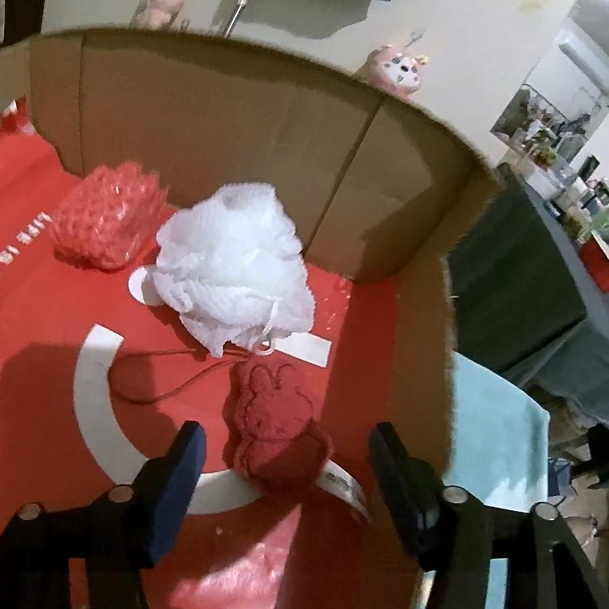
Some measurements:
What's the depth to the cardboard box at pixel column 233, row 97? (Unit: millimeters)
157
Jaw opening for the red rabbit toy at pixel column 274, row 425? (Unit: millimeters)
39
